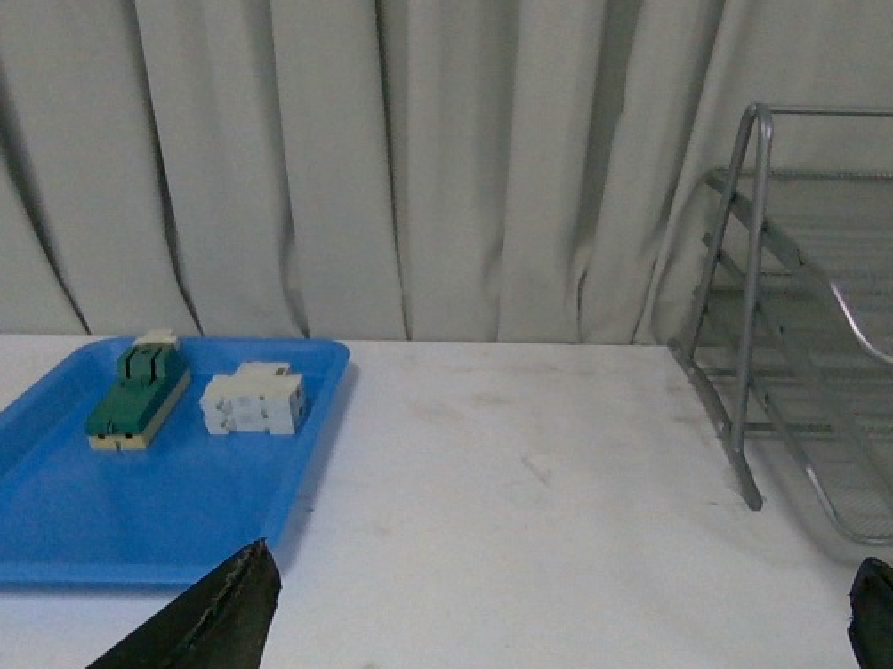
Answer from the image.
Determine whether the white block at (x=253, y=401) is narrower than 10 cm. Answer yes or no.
Yes
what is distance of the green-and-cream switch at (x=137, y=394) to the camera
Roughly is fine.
About 0.60 m
